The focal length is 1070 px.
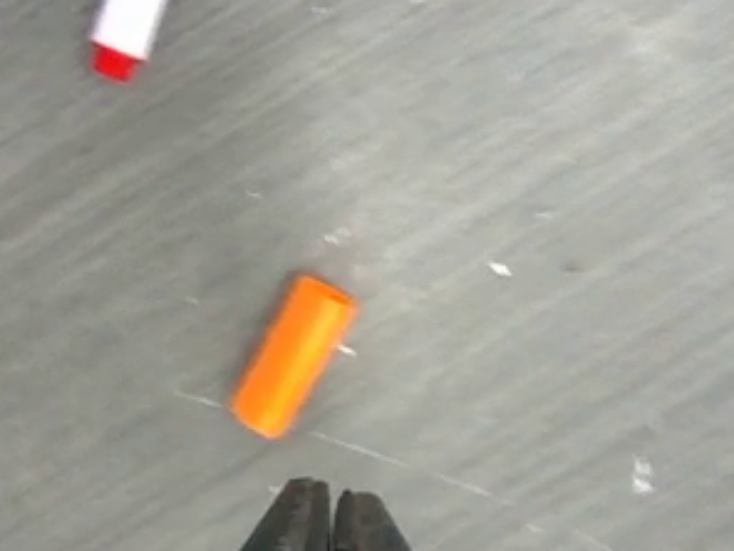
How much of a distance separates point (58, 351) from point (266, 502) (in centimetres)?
5.2

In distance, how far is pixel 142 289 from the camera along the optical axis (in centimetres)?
20.6

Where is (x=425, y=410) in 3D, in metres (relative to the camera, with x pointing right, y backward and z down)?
(0.012, -0.220, 0.028)

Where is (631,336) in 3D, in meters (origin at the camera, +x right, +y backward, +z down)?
(0.055, -0.223, 0.013)

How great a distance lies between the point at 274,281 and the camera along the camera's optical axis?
0.687 ft

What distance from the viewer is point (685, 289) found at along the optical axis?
0.223 metres

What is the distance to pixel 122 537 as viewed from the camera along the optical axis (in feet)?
0.708

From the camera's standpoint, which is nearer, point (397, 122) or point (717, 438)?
point (397, 122)

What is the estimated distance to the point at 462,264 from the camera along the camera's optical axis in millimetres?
214

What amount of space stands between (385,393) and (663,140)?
74 millimetres

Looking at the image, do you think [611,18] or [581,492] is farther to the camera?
[581,492]

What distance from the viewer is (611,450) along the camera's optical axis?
0.228m

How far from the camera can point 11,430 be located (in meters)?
0.208

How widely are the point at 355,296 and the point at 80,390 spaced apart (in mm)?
57

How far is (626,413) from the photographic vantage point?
0.227 m

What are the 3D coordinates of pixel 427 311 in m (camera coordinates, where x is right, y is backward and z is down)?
(0.012, -0.216, 0.008)

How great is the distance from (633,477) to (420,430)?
49mm

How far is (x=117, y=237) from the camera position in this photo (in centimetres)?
20.3

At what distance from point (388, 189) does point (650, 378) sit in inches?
2.73

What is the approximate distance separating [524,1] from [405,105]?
29 mm
